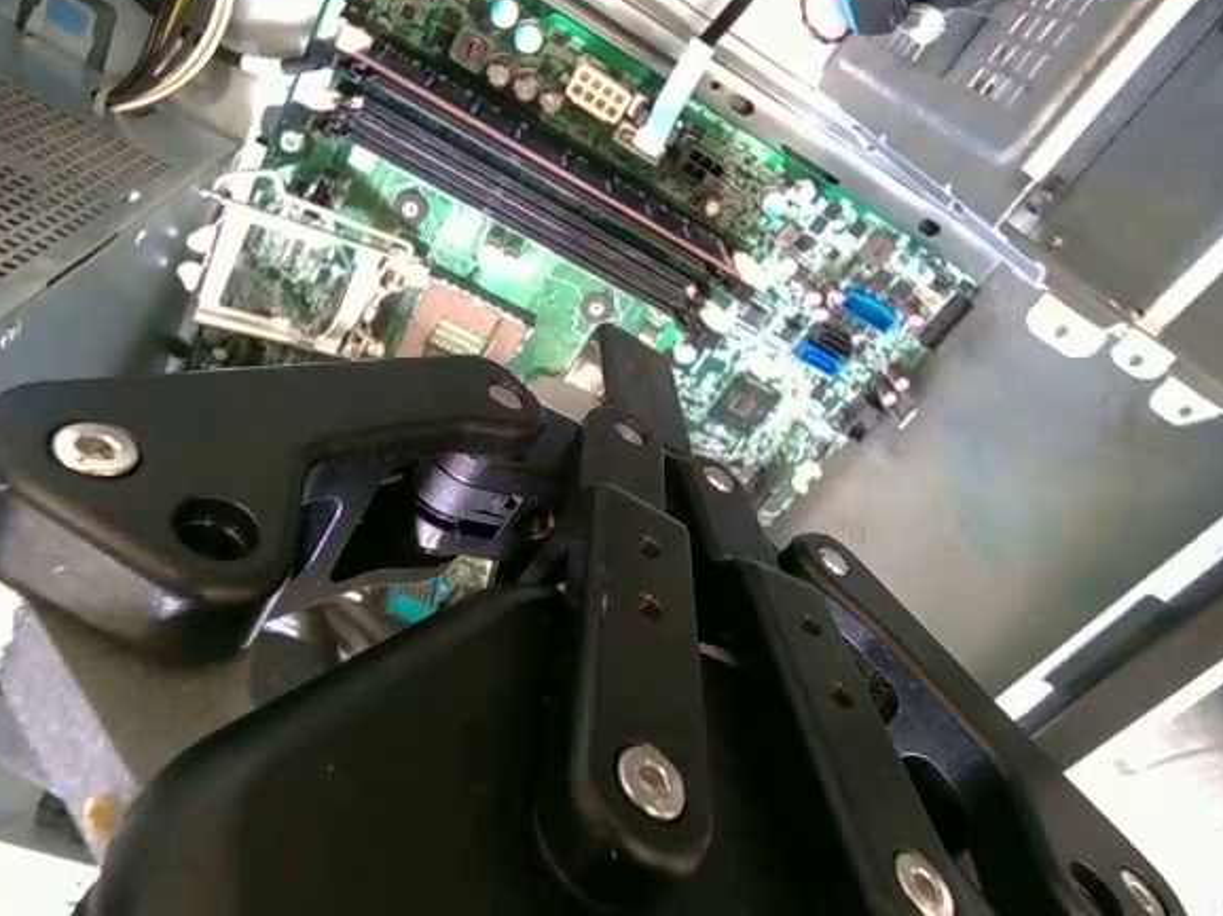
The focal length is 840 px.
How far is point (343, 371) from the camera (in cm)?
10.2
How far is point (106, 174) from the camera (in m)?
0.228
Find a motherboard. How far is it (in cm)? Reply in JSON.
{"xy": [468, 206], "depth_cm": 28.9}
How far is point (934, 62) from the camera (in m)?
0.210
